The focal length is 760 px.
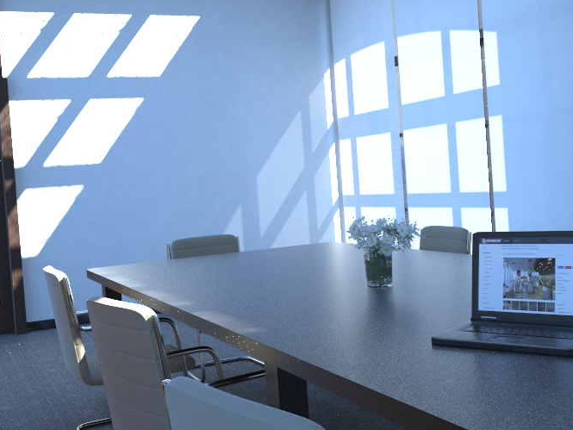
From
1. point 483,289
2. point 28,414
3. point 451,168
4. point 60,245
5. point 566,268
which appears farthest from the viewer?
point 60,245

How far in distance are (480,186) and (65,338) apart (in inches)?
156

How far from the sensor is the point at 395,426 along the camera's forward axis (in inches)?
154

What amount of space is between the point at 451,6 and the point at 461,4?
133 mm

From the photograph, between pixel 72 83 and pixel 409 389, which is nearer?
pixel 409 389

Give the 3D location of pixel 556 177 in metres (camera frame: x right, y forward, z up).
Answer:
(2.02, 5.74, 0.28)

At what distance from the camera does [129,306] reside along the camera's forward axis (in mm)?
2478

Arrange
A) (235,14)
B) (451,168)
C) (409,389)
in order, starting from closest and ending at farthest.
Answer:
(409,389) → (451,168) → (235,14)

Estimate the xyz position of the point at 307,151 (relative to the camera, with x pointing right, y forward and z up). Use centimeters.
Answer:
(23, 860, 72)

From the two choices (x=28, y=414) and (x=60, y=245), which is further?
(x=60, y=245)

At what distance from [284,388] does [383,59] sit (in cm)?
577

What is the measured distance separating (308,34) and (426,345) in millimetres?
6906

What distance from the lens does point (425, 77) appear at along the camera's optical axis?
7096mm

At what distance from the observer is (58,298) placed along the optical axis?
375cm

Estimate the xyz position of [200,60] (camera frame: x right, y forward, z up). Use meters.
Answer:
(-0.91, 8.05, 1.64)

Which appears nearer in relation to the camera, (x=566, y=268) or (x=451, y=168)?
(x=566, y=268)

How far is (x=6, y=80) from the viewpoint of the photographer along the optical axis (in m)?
7.14

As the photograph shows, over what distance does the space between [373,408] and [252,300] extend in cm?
144

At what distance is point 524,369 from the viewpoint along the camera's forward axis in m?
1.81

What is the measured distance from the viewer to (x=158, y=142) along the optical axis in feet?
25.8

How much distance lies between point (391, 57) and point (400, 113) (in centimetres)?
106

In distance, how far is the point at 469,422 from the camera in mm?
1457

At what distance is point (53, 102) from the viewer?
742 cm
